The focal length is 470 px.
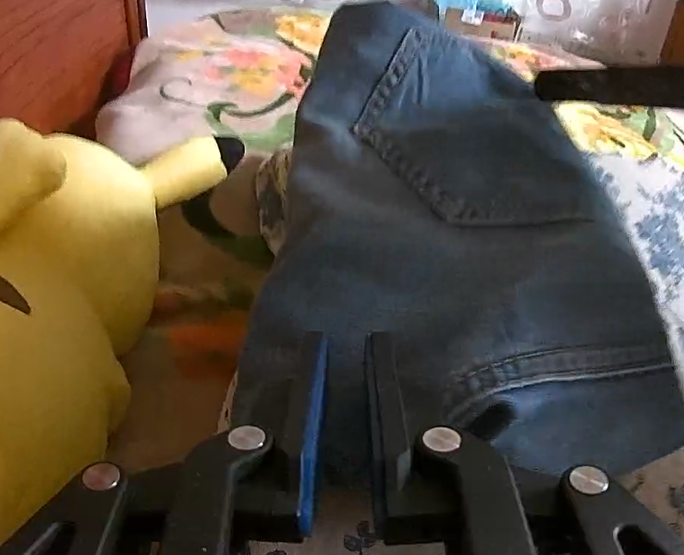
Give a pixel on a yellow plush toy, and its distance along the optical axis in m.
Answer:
(15,331), 0.246 m

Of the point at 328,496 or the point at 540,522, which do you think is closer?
the point at 540,522

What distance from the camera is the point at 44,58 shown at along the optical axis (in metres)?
0.555

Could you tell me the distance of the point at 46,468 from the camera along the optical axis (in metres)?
0.243

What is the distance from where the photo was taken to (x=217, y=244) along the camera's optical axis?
0.477 metres

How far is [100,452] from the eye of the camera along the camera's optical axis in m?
0.309

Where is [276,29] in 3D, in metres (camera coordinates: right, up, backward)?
(-0.145, 0.532, -0.920)

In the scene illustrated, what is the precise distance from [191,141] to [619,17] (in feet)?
6.413

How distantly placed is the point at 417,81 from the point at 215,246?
311mm

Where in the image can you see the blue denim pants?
(453, 247)

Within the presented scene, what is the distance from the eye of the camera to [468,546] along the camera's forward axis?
0.189ft

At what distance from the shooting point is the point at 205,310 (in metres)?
0.429

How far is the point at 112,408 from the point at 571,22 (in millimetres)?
2049

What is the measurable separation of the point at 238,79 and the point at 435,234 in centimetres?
66.4

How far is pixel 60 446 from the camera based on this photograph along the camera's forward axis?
25.8 centimetres

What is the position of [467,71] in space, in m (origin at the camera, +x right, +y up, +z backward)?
(0.067, 0.110, -0.231)

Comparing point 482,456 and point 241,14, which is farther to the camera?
point 241,14

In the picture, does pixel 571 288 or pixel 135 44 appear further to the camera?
pixel 135 44

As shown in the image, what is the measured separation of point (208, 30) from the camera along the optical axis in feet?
2.768
